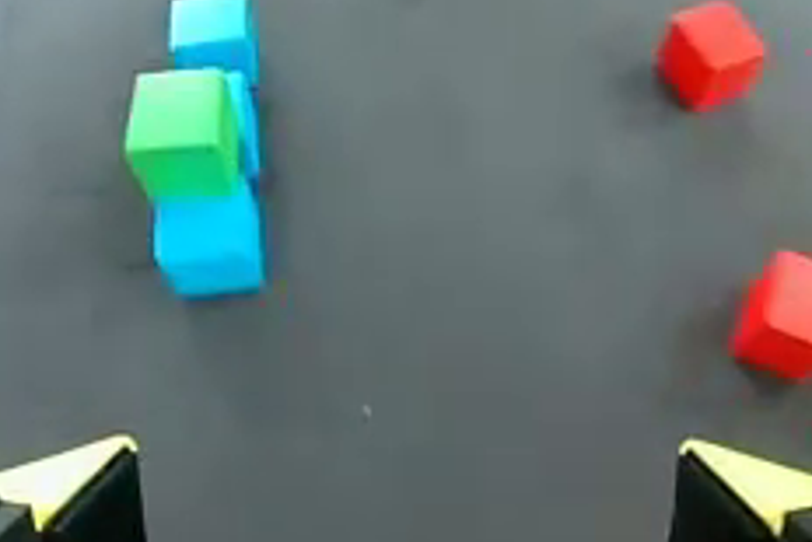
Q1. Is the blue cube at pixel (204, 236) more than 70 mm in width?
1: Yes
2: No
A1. 2

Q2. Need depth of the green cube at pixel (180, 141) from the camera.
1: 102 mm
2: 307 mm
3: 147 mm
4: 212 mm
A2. 4

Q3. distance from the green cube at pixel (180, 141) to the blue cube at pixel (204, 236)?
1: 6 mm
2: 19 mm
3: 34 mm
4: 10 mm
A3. 3

